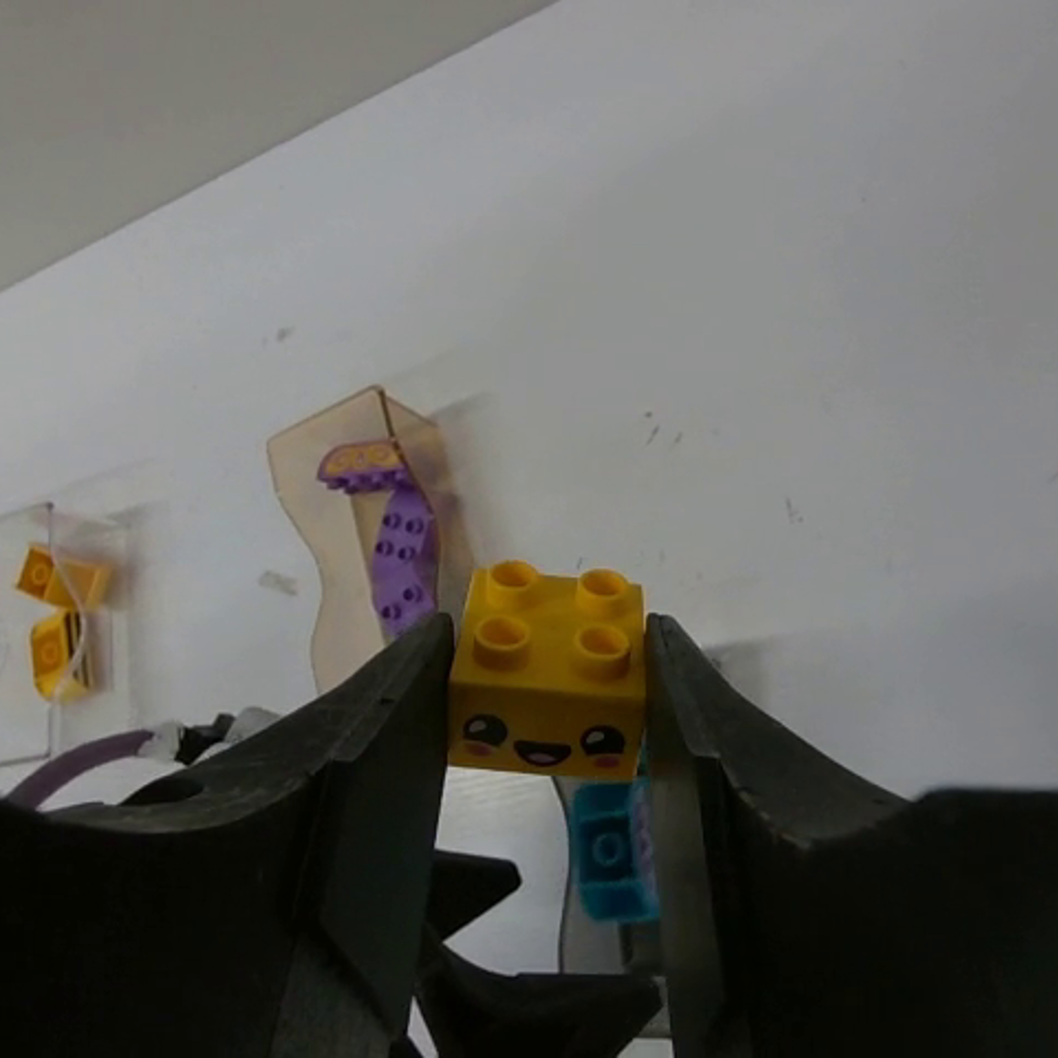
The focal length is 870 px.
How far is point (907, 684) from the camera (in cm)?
40.4
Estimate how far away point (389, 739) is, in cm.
9.7
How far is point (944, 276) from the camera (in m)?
0.428
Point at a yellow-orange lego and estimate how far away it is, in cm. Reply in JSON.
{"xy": [549, 660], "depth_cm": 13.7}
